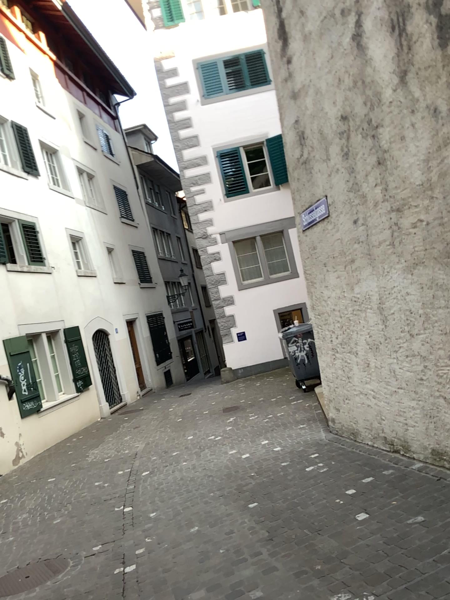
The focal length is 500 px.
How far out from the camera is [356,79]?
408cm

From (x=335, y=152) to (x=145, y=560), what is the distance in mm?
3989

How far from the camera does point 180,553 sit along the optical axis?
4004 mm

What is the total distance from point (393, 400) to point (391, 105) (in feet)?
8.20

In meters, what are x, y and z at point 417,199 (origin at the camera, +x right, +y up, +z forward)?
(1.38, 0.67, 3.55)

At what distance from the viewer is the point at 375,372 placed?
15.5 ft

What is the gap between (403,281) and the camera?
3949 millimetres

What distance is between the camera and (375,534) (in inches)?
126

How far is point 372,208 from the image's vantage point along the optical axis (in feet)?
13.9

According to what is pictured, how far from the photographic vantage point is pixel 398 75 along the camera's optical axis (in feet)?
11.5

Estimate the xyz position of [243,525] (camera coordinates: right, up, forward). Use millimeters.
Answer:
(166, -1927, 4141)

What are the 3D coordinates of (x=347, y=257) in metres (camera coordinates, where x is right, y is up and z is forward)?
(1.23, 0.36, 4.98)

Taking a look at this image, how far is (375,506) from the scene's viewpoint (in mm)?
3631

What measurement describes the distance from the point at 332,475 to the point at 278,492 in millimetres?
521

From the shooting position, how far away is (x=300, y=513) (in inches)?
156
